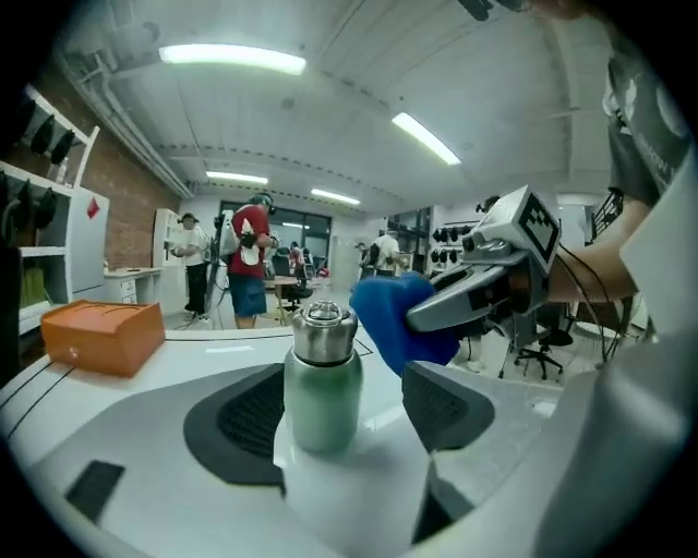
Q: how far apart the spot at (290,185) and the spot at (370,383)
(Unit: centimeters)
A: 462.3 cm
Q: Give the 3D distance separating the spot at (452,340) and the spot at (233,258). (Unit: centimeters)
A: 149.5 cm
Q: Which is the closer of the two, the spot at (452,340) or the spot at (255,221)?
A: the spot at (452,340)
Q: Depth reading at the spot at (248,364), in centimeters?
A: 23.7 cm
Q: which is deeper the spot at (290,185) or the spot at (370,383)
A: the spot at (290,185)
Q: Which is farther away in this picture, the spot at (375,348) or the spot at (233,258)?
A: the spot at (233,258)
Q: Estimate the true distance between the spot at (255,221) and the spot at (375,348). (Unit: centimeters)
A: 135.7 cm
